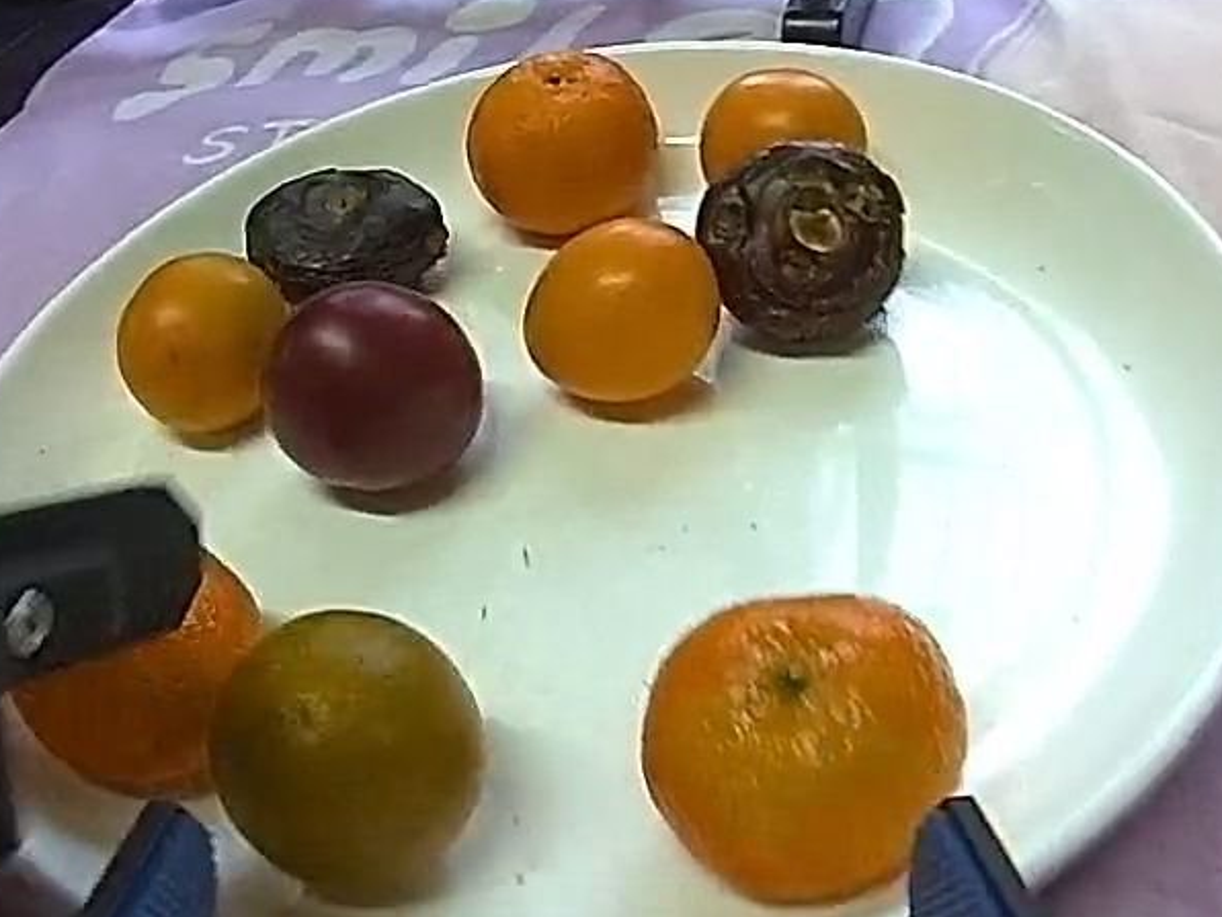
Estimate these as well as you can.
[request] To get to the dark wrinkled fruit near <804, 224>, must the white plate near <1054, 456> move right or left in the picture?
[reply] left
[request] For moving the dark wrinkled fruit near <804, 224> to the white plate near <1054, 456>, state the direction in the image: up or down.
[reply] down
[request] Does the dark wrinkled fruit near <804, 224> measure narrower than 0.91 inches? Return a boolean.
[reply] False
